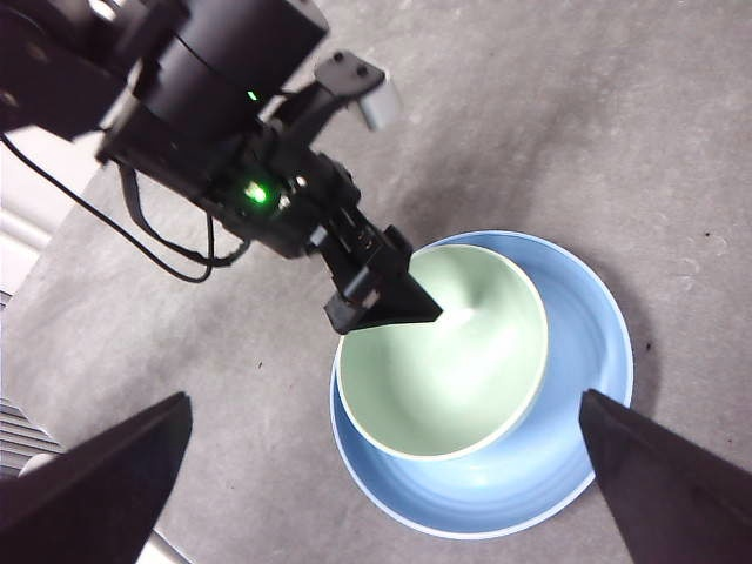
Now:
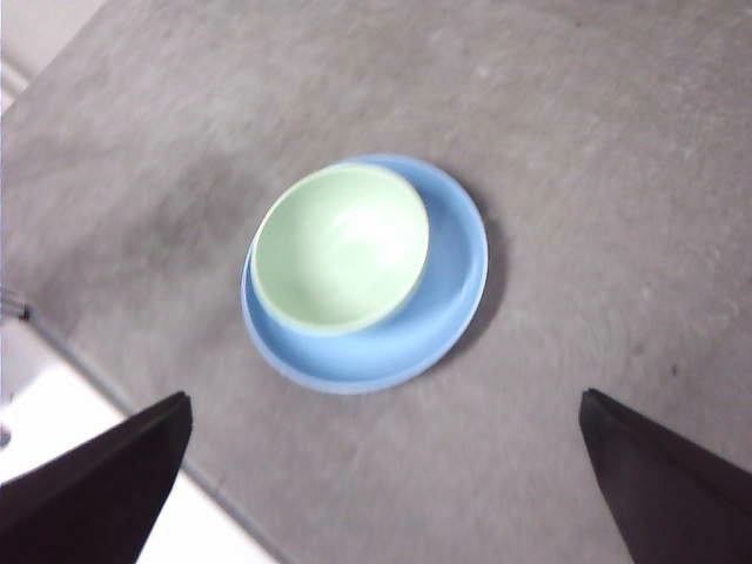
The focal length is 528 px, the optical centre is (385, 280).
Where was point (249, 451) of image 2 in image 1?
[245, 532]
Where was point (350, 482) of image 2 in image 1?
[343, 543]
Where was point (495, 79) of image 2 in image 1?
[425, 123]
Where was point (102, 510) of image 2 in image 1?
on the gripper
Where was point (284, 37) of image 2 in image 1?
hidden
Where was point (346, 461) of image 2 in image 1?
[336, 521]
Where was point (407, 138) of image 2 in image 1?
hidden
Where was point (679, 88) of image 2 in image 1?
[592, 80]
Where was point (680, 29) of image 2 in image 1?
[583, 30]
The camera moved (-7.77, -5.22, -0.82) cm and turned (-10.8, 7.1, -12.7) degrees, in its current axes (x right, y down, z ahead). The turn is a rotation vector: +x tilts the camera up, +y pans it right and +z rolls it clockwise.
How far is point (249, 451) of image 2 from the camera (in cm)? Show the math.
Match in image 1: (245, 532)
Lens distortion: small
Without the rotation = (245, 532) rotated by (10.8, -7.1, 12.7) degrees = (143, 385)
Parallax in x = 143 - 249 = -106 px
Pixels from centre = 143 - 385 = -242 px
Depth = (focal length · move right - pixels from centre · move ahead) / parallax = (528 · (-7.77) - (-242) · (-0.82)) / (-106) = (-4102.56 - 198.44) / (-106) = -4301 / (-106) = 40.6 cm
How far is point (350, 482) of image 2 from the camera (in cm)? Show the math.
Match in image 1: (343, 543)
Lens distortion: small
Without the rotation = (343, 543) rotated by (10.8, -7.1, 12.7) degrees = (238, 412)
Parallax in x = 238 - 350 = -112 px
Pixels from centre = 238 - 385 = -147 px
Depth = (focal length · move right - pixels from centre · move ahead) / parallax = (528 · (-7.77) - (-147) · (-0.82)) / (-112) = (-4102.56 - 120.54) / (-112) = -4223.1 / (-112) = 37.7 cm
